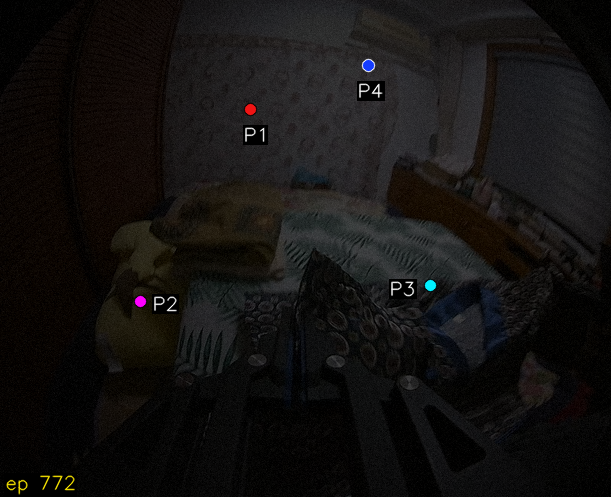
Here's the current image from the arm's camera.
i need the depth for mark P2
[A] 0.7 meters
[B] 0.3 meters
[B] 0.3 meters

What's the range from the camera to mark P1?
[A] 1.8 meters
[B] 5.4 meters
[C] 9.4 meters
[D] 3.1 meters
[A] 1.8 meters

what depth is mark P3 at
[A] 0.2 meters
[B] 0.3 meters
[B] 0.3 meters

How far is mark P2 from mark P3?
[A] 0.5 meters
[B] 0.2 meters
[A] 0.5 meters

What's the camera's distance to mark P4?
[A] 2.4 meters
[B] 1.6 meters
[B] 1.6 meters

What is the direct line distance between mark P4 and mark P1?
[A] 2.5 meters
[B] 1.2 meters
[B] 1.2 meters

